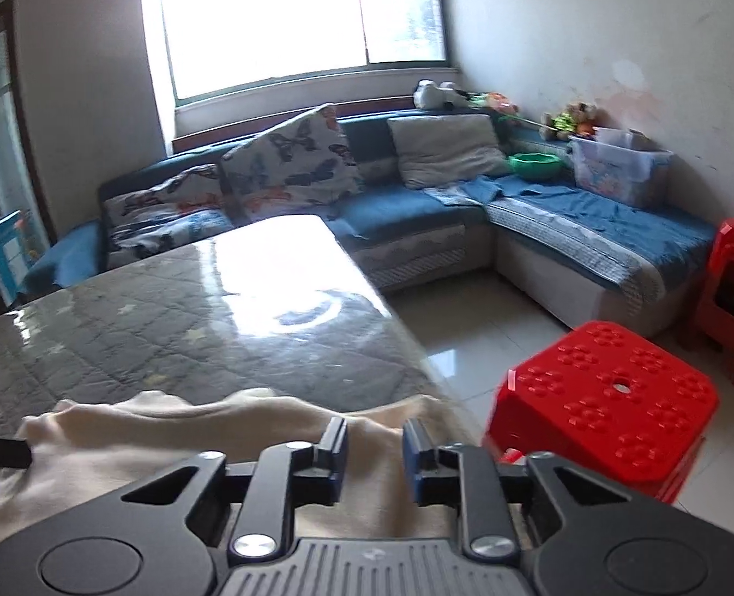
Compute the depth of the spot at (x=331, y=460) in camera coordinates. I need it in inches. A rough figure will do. 4 in
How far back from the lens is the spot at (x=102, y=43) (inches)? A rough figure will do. 55 in
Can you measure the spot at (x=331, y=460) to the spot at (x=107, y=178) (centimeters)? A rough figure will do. 221 cm
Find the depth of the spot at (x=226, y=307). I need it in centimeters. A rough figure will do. 36 cm
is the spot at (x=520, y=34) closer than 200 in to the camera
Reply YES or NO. YES
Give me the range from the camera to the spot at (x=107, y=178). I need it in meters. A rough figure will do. 1.71 m
